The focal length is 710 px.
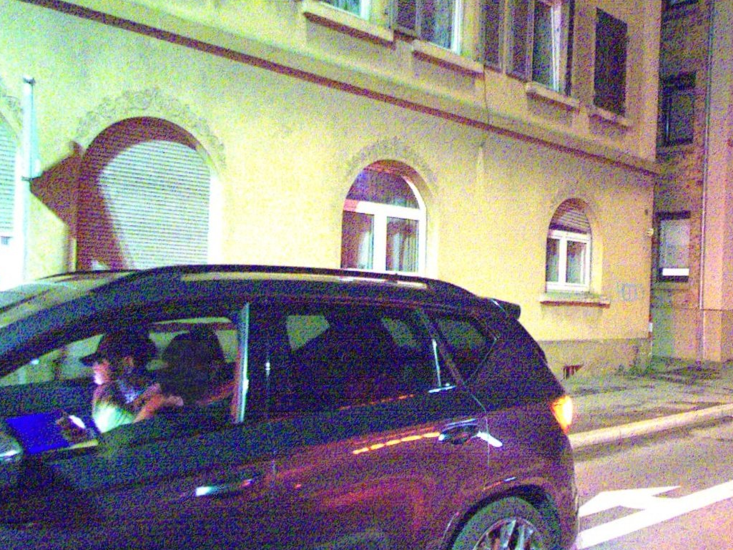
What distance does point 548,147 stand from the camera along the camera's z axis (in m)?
11.1

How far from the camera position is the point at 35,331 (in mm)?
2059

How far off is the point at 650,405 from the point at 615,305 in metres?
3.70

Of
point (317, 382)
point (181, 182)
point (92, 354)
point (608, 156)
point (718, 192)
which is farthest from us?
point (718, 192)

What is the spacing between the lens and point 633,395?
31.6 feet

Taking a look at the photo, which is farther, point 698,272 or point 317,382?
point 698,272

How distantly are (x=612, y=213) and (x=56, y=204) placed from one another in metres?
8.99

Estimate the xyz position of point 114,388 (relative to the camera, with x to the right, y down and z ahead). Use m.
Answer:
(-1.02, 0.45, 3.04)

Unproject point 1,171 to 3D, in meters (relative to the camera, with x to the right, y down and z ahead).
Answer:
(-3.19, -0.87, 6.69)

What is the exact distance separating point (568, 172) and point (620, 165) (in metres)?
1.54

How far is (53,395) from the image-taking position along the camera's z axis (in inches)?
134

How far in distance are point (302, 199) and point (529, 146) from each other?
13.8ft

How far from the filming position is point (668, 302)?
15920 millimetres

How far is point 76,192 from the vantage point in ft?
22.8

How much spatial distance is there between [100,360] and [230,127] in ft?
16.2

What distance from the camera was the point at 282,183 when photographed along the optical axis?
8.13 m

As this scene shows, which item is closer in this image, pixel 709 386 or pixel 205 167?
pixel 205 167

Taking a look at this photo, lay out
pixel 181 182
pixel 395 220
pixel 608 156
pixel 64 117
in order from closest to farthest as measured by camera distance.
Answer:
pixel 64 117 < pixel 181 182 < pixel 395 220 < pixel 608 156

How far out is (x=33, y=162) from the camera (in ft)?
19.9

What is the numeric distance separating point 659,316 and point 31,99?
45.6 ft

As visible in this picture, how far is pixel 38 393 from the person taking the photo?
10.9ft

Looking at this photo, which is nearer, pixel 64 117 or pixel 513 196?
pixel 64 117

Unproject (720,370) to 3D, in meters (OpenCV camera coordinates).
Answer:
(6.86, 1.78, 13.05)
